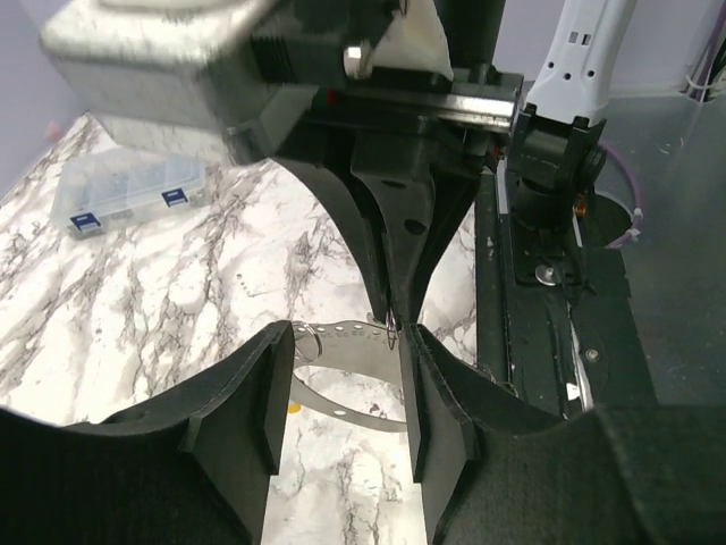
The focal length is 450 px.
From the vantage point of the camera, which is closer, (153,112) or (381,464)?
(153,112)

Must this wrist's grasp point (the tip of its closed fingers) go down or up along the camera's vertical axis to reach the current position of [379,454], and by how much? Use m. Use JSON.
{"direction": "down", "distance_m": 0.134}

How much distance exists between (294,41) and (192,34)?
1.5cm

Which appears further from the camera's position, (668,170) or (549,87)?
(668,170)

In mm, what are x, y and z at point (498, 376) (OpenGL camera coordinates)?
(124, -93, -419)

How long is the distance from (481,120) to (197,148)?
0.072 metres

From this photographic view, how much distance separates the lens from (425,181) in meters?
0.123

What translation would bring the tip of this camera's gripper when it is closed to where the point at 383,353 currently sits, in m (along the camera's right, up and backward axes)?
(0.015, -0.016, -0.058)

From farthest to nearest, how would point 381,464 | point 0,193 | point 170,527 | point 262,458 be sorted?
1. point 0,193
2. point 381,464
3. point 262,458
4. point 170,527

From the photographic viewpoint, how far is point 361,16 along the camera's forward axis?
0.257 ft

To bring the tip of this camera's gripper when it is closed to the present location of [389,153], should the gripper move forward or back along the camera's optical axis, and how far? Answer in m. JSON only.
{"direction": "back", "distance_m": 0.029}

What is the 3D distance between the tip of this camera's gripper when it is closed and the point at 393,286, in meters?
0.050

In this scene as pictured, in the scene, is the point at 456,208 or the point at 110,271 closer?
the point at 456,208

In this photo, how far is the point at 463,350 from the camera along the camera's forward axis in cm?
43.9

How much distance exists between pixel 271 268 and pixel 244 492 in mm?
446

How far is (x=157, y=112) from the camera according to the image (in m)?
0.082

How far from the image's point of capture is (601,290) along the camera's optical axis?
1.510 ft

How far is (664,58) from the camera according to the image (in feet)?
2.106

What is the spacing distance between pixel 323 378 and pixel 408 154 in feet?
1.134

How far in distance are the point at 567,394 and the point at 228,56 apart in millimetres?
413

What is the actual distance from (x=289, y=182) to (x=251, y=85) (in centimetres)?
57.0

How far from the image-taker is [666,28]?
614 millimetres

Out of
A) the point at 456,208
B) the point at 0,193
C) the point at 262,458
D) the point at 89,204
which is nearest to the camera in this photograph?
the point at 262,458

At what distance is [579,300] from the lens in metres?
0.456

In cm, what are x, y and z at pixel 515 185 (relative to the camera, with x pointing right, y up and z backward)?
(18.5, 11.5, -55.3)

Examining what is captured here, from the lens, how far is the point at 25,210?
65.4 cm

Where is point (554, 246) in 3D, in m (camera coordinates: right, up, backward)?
(0.210, 0.035, -0.497)
